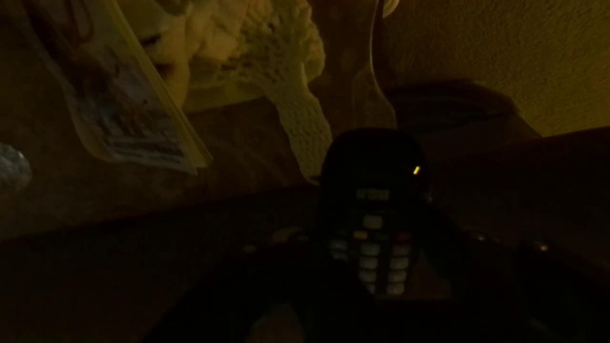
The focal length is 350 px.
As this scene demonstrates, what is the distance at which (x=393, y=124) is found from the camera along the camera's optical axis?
0.346 metres

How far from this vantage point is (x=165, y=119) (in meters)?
0.272

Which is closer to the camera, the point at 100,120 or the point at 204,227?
the point at 100,120

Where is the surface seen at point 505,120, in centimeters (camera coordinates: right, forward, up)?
(39.0, 68.8, 10.4)

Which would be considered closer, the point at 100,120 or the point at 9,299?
the point at 100,120

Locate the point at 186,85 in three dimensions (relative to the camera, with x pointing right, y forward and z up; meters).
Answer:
(-0.097, 0.282, 0.071)

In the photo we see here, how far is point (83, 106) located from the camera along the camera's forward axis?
0.330 m

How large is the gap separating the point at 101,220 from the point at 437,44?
0.755m

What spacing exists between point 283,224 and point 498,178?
0.212 m

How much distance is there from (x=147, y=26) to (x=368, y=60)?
0.588ft

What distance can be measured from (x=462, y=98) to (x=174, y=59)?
68.6cm

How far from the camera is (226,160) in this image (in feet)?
1.259

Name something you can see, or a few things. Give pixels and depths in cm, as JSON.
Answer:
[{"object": "printed magazine", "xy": [124, 109], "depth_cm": 29.5}, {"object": "cream crocheted cloth", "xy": [271, 61], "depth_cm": 30.2}]

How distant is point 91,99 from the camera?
1.038 ft

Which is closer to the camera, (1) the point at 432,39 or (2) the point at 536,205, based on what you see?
(2) the point at 536,205

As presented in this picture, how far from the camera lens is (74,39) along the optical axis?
0.265m

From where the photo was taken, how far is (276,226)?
37.0 cm

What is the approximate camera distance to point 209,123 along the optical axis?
14.16 inches
